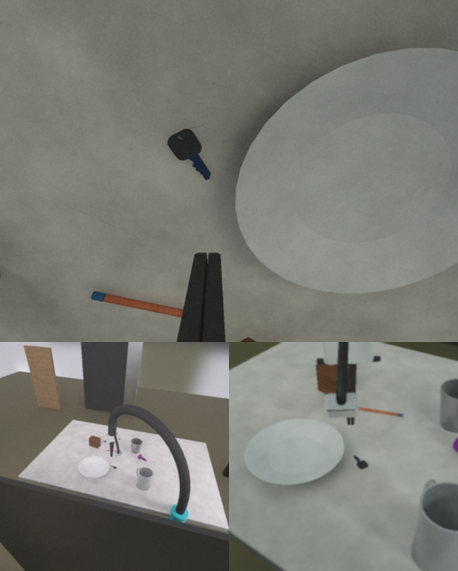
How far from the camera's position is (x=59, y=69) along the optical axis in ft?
0.620

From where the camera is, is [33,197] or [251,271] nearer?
[33,197]

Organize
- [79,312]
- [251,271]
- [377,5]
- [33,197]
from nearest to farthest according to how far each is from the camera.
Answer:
1. [377,5]
2. [33,197]
3. [251,271]
4. [79,312]

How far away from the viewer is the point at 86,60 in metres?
0.187

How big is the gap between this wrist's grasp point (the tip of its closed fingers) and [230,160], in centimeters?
8.6

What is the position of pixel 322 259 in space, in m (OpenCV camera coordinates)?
(0.078, 0.074, 0.257)

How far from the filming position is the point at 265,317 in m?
0.314

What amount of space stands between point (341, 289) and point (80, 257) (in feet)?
0.747

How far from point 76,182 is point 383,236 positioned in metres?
0.246

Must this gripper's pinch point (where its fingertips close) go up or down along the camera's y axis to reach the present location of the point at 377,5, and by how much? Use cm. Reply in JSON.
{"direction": "up", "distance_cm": 13.6}

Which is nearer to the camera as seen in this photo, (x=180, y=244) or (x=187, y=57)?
(x=187, y=57)

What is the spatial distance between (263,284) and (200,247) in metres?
0.073

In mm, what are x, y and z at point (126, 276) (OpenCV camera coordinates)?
(-94, 98, 284)

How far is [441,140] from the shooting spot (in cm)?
20.9

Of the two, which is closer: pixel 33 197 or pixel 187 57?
pixel 187 57

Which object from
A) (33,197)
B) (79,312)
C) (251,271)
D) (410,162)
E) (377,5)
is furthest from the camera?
(79,312)

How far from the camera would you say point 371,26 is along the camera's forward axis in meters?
0.176

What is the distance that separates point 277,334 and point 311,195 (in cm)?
18.5

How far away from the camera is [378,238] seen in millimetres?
254

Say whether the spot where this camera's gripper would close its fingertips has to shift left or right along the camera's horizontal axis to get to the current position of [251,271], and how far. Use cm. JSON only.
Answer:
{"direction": "right", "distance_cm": 3.1}

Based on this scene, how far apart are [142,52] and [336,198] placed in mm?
168

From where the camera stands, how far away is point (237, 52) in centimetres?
18.4

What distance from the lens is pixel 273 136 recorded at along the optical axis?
0.631 feet

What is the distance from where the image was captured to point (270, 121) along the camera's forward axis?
184mm

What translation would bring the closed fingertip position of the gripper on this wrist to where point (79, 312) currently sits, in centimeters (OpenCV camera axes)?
(-14.1, 10.0, 15.9)

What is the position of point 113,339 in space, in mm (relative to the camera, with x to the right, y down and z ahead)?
(-126, 185, 336)

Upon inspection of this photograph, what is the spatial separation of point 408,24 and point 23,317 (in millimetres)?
416
